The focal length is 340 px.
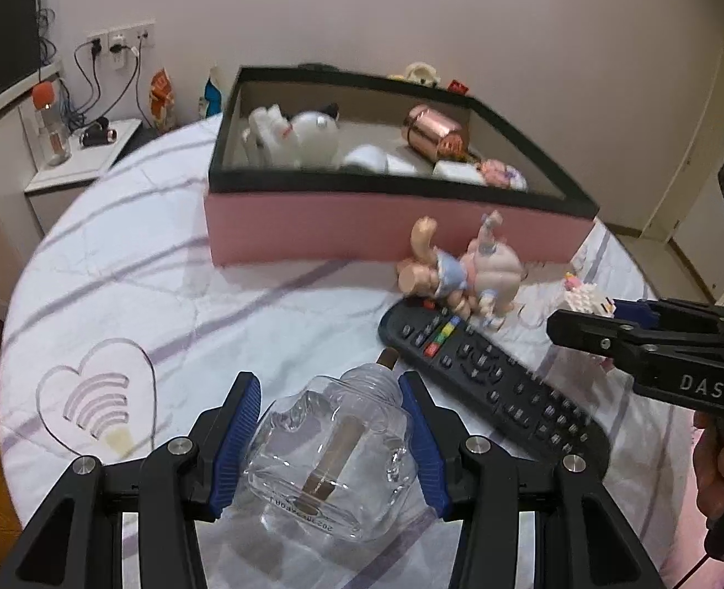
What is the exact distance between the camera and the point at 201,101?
2.682 feet

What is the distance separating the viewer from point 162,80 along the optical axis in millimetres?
746

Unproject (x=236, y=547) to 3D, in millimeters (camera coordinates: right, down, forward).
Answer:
(-42, 91, 91)

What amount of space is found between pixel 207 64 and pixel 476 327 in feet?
3.678

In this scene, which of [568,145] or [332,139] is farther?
[568,145]

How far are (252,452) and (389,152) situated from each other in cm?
28.4

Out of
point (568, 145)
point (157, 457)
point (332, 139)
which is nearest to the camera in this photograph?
point (157, 457)

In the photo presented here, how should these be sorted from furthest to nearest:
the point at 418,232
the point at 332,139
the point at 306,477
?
the point at 332,139 > the point at 418,232 > the point at 306,477

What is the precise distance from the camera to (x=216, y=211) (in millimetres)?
153

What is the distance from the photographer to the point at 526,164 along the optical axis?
293 millimetres

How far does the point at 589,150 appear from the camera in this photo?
4.815ft

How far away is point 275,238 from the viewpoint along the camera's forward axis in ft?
0.574

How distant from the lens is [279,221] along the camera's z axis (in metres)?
0.167

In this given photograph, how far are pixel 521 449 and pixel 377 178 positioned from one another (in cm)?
15.1

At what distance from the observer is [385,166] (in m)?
0.186

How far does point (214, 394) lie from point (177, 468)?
0.071m

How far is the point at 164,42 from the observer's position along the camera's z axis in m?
0.706

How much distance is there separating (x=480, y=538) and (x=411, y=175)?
0.523 ft

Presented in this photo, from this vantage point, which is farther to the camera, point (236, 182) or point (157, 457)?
point (236, 182)

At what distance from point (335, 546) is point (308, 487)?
0.038 meters

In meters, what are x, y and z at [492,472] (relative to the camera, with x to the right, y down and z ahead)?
(0.030, 0.040, 0.065)

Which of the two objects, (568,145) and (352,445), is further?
(568,145)

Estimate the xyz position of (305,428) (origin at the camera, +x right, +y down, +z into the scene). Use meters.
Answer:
(-0.017, 0.043, 0.102)
